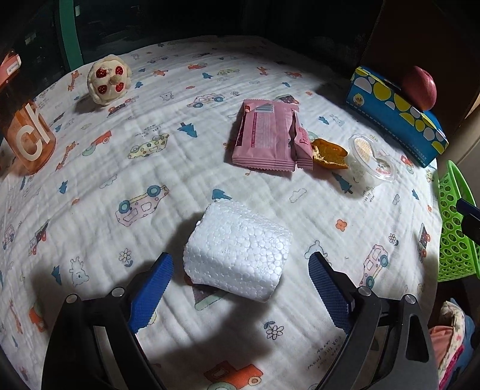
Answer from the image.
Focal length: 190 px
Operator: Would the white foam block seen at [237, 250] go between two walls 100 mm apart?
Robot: Yes
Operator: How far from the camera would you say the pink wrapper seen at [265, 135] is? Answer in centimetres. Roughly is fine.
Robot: Approx. 17 cm
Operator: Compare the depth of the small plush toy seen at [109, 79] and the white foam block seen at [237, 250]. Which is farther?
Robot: The small plush toy
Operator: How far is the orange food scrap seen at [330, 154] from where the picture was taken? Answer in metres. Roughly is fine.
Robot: Approx. 0.18 m
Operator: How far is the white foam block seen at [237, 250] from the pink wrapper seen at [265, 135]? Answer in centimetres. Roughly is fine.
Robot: Approx. 12 cm
